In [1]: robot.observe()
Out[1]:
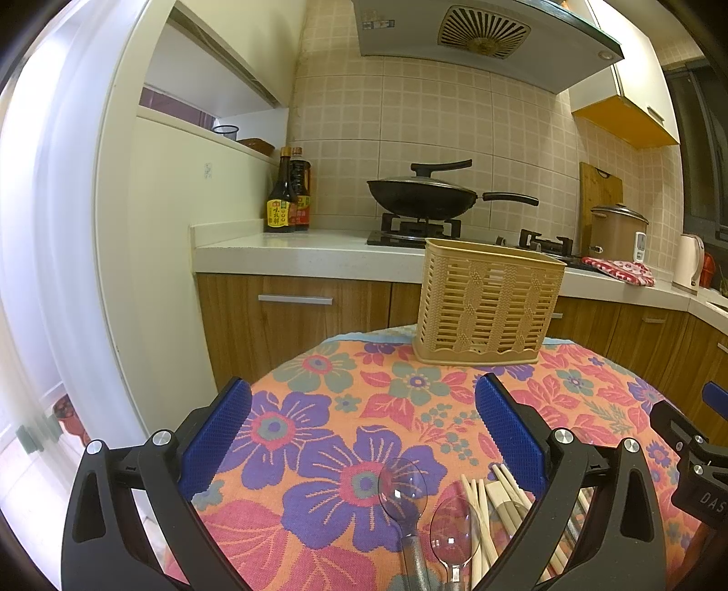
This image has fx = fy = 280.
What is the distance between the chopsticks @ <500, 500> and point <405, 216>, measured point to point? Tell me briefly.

Between the chopsticks @ <500, 500> and point <405, 216>, the distance is 70.1 cm.

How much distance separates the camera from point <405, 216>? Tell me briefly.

The depth at point <405, 216> is 73.6 cm.

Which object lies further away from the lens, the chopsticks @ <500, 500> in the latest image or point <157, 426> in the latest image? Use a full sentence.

Comparing the chopsticks @ <500, 500> in the latest image with point <157, 426> in the latest image, the object at greater depth is point <157, 426> in the latest image.

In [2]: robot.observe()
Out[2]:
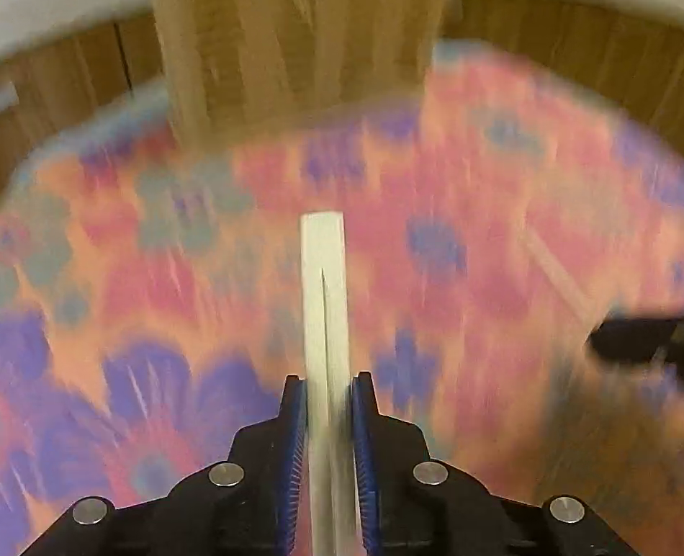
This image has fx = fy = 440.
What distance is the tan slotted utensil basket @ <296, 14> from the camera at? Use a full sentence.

The tan slotted utensil basket @ <296, 14> appears at a camera distance of 21.0 cm.

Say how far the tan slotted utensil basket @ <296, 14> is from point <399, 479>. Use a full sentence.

The Euclidean distance from the tan slotted utensil basket @ <296, 14> to point <399, 479> measures 22.8 cm.

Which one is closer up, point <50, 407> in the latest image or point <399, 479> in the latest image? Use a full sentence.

Between point <50, 407> in the latest image and point <399, 479> in the latest image, the one closer to the camera is point <399, 479> in the latest image.

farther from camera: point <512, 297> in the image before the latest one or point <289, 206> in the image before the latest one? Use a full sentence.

Looking at point <512, 297> in the image before the latest one and point <289, 206> in the image before the latest one, the one further back is point <289, 206> in the image before the latest one.

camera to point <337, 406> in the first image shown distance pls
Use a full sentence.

Relative to the camera, point <337, 406> in the first image shown sits at a depth of 25.4 cm.

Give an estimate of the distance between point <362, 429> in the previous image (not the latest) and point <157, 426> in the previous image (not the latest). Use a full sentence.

As the crow flies, point <362, 429> in the previous image (not the latest) to point <157, 426> in the previous image (not the latest) is 40.7 cm.

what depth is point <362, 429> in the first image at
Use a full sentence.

From the lens, point <362, 429> in the first image is about 22.6 cm away.

